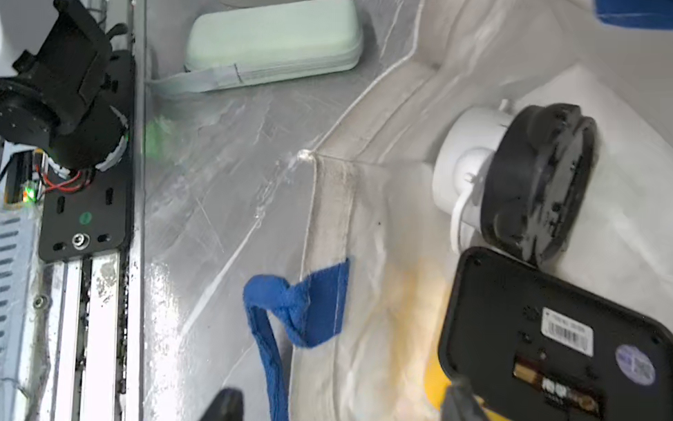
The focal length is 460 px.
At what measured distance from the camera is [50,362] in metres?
0.368

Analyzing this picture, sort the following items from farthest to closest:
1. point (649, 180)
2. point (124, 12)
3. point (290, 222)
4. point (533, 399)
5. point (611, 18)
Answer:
1. point (124, 12)
2. point (290, 222)
3. point (649, 180)
4. point (533, 399)
5. point (611, 18)

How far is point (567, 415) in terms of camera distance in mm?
275

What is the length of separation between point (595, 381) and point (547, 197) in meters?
0.104

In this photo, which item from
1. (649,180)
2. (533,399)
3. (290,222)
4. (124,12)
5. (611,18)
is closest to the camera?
(611,18)

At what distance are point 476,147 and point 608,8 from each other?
0.539ft

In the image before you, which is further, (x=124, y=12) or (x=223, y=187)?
(x=124, y=12)

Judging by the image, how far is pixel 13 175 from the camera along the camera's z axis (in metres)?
0.426

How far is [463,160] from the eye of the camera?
1.084 feet

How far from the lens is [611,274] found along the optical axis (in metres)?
0.353

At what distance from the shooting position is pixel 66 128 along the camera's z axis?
334 mm

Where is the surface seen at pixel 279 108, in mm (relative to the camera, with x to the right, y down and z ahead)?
(-57, -98, 457)

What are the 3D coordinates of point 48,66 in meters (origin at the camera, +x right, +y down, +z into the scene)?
(-0.189, -0.089, 0.291)

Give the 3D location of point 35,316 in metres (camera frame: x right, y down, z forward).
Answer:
(-0.243, 0.077, 0.380)

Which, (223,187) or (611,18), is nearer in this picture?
(611,18)

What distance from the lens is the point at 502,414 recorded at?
0.889ft

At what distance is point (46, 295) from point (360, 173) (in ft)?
0.919

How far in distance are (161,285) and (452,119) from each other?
0.267 meters

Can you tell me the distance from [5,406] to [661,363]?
0.449 meters

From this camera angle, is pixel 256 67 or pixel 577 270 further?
pixel 256 67

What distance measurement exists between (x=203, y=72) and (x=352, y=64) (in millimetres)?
147

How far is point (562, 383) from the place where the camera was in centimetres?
28.3

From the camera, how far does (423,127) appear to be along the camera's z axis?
1.087ft
